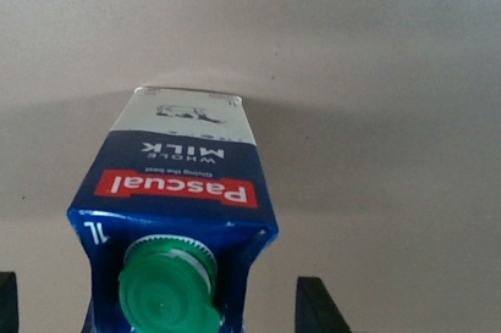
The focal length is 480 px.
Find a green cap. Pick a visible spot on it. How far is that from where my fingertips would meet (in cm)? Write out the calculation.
Where the fingertips would meet: pixel (157, 302), depth ≈ 16.4 cm
Green cap: pixel (168, 276), depth ≈ 14.0 cm
Forward = object depth − fingertip depth = 14.0 − 16.4 = -2.4 cm
Right of the fingertips ≈ 0.5 cm
Down from the fingertips ≈ -1.7 cm
Straight-line distance = √(forward² + right² + down²) = √((-2.4)² + 0.5² + (-1.7)²) = 3.0 cm
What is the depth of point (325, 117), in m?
0.336
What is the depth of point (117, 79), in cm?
33.1
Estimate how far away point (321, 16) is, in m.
0.317
